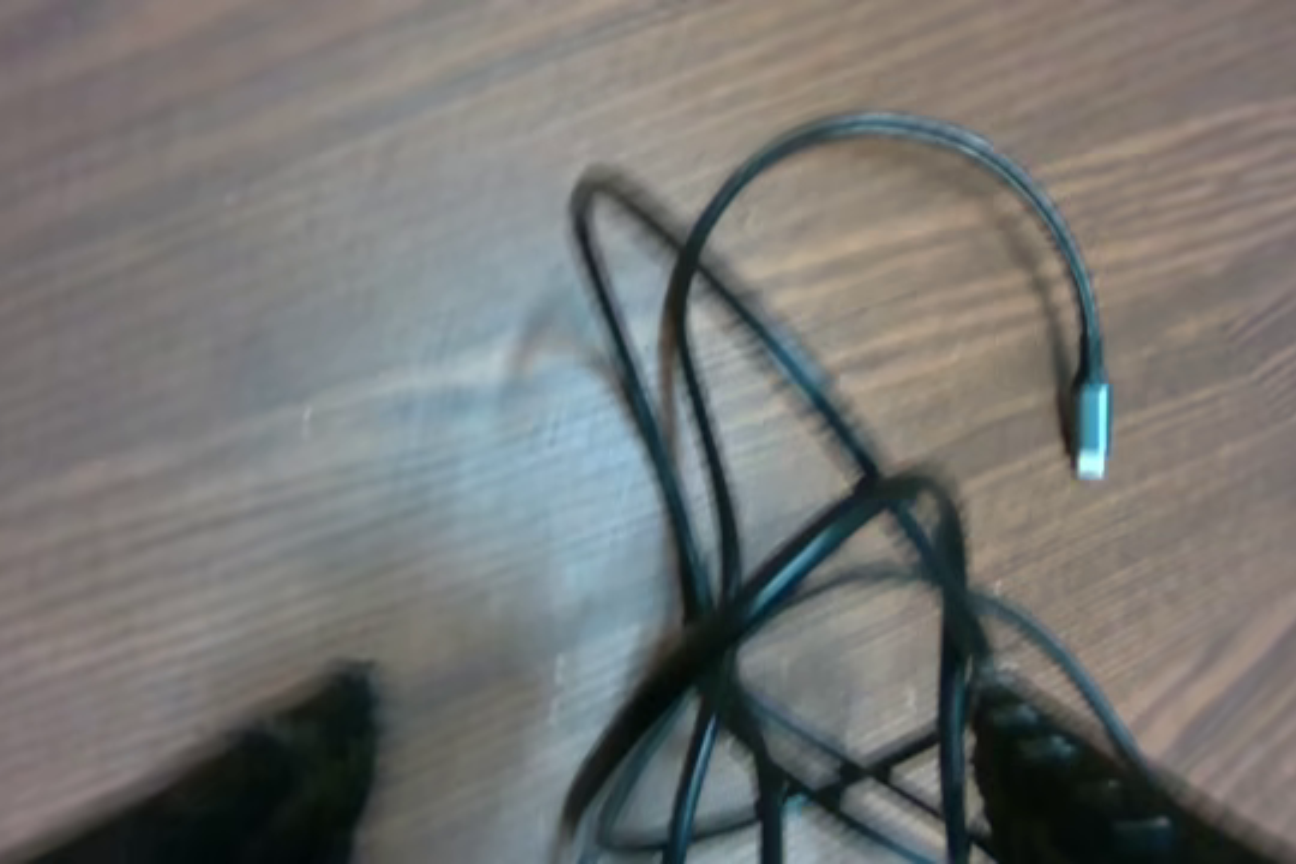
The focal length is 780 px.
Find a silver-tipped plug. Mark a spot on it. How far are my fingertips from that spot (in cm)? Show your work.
Where the fingertips would meet: pixel (681, 710), depth ≈ 9.5 cm
Silver-tipped plug: pixel (1086, 445), depth ≈ 24.2 cm
Forward = object depth - fingertip depth = 24.2 - 9.5 = 14.7 cm
Right of the fingertips ≈ 12.4 cm
Down from the fingertips ≈ -3.0 cm
Distance = sqrt(forward^2 + right^2 + down^2) = sqrt(14.7^2 + 12.4^2 + (-3.0)^2) = 19.5 cm
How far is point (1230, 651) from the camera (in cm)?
24.8
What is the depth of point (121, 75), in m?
0.196
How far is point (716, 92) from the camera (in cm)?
23.8
